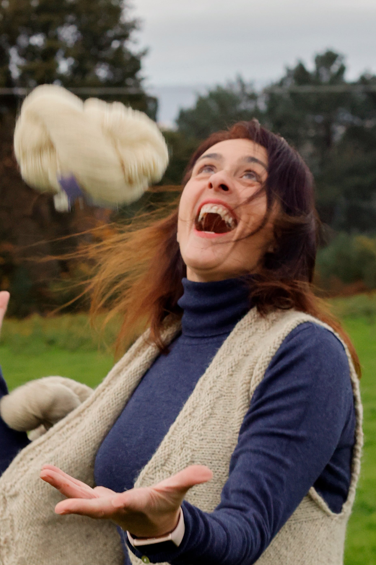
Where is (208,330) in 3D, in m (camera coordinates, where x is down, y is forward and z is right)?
(0.10, 2.00, 0.04)

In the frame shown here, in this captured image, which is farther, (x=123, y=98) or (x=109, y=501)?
(x=123, y=98)

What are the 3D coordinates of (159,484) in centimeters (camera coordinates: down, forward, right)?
(26, 121, -4)

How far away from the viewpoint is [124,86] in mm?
16489

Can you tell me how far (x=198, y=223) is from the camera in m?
1.98

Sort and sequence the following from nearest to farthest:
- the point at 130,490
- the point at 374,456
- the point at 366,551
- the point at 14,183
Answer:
1. the point at 130,490
2. the point at 366,551
3. the point at 374,456
4. the point at 14,183

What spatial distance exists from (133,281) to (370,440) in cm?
584

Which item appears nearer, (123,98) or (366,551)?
(366,551)

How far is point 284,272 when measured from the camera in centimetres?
198

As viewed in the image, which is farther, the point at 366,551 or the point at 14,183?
the point at 14,183

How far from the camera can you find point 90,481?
6.76 ft

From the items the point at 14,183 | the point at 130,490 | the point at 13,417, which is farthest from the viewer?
the point at 14,183

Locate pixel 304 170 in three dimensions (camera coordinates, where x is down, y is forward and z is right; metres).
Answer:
(-0.25, 2.04, 0.26)

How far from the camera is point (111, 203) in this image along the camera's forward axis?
2377 mm

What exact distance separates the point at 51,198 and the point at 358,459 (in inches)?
505

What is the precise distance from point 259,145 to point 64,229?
478 inches

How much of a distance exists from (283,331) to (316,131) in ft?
58.8

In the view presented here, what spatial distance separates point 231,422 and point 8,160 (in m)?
14.5

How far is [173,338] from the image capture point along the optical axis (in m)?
2.18

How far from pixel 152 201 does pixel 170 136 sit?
11560 millimetres

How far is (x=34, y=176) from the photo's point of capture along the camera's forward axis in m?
2.40

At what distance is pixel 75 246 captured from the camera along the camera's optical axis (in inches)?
515

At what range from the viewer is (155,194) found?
6.62 m
